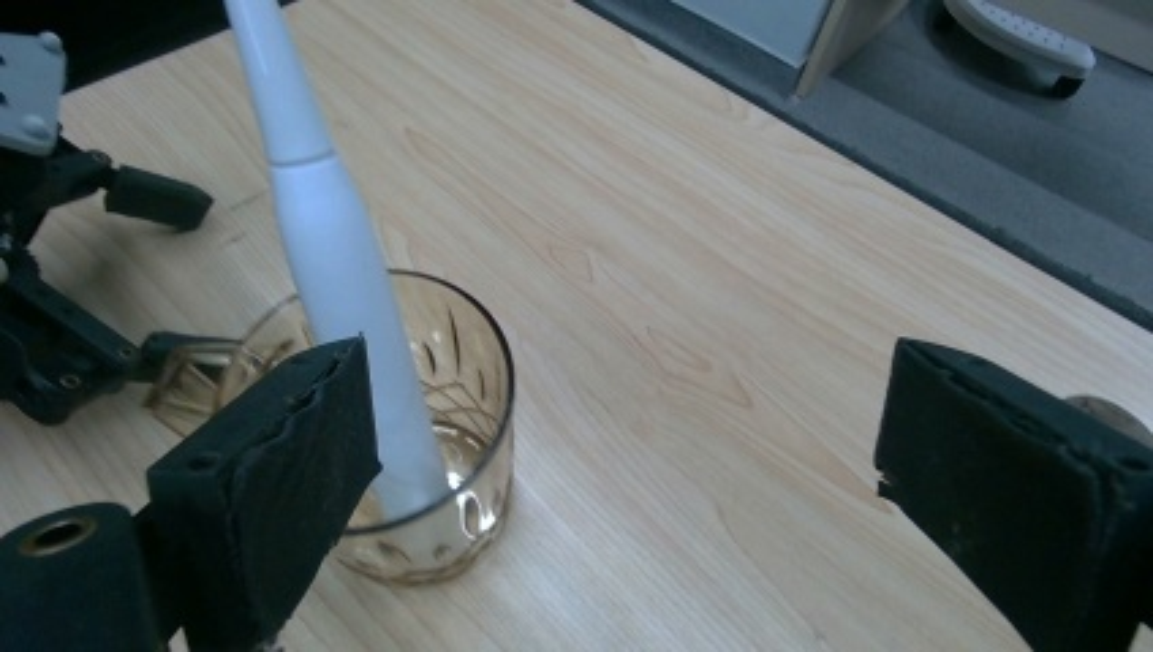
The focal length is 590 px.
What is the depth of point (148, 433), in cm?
24.7
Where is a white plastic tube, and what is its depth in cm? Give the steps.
Pixel: (333, 251)
Endpoints: (293, 266), (372, 239)
Size in pixels = sqrt((372 - 293)**2 + (266 - 239)**2) = 83 px
Physical size ~ 2.0 cm
Distance from the camera = focal length * physical size / size in pixels = 590 * 2.0 / 83 = 14.2 cm
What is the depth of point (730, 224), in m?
0.33
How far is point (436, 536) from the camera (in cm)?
16.0
